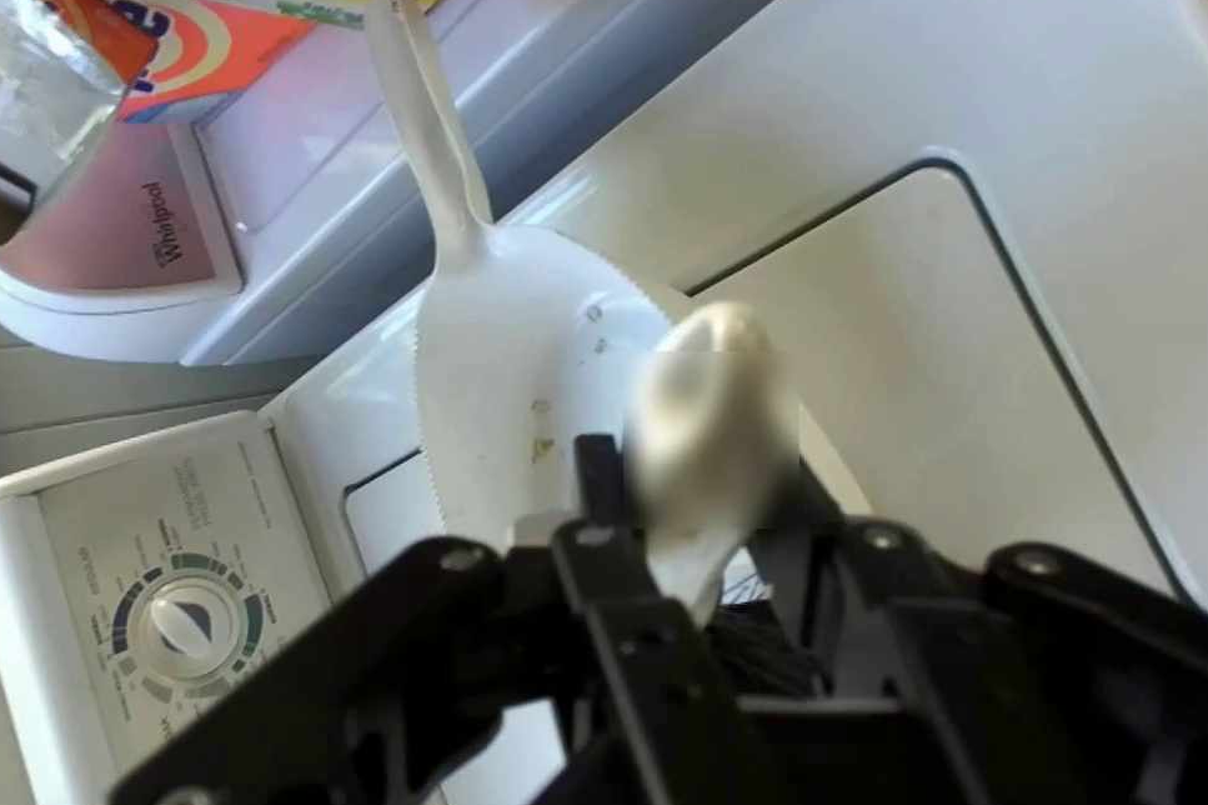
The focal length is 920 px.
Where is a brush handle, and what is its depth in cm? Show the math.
Position in the image: (715, 419)
Opposite edges: (627, 410), (772, 492)
Size in pixels = √((772 − 627)² + (492 − 410)²) = 167 px
Actual size ≈ 2.7 cm
Distance from the camera = focal length × actual size ÷ size in pixels = 920 × 2.7 ÷ 167 = 14.9 cm
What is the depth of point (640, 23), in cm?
47.3
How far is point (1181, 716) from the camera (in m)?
0.101
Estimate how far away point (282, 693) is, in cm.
9.4
